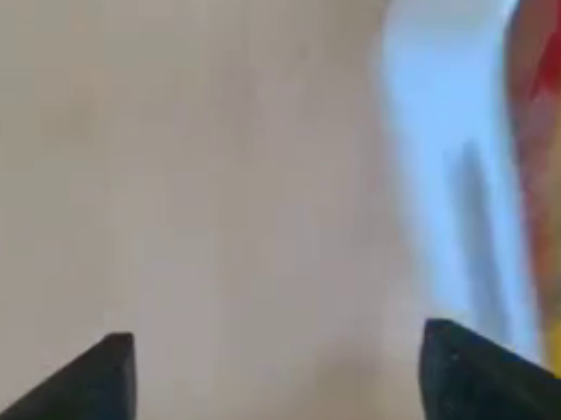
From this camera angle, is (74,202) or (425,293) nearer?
(74,202)

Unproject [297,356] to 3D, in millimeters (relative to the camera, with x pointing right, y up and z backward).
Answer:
(5, -50, -238)

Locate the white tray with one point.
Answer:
(451,185)

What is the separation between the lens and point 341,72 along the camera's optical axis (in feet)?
0.684

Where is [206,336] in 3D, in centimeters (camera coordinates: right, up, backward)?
(-2.5, -4.2, -22.9)

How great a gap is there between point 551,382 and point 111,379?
0.173ft

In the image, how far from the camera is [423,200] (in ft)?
0.732

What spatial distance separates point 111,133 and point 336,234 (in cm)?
7.7

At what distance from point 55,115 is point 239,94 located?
0.053 m

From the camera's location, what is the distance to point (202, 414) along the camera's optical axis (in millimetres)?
239

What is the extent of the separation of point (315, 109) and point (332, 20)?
2.5 centimetres

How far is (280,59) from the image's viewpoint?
204mm

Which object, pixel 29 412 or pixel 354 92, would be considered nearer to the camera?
pixel 29 412

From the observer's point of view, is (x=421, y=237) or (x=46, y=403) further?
(x=421, y=237)

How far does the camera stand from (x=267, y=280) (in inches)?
8.91

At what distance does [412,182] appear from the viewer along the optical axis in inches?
8.83

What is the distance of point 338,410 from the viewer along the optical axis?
249 millimetres

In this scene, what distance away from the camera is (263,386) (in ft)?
0.785
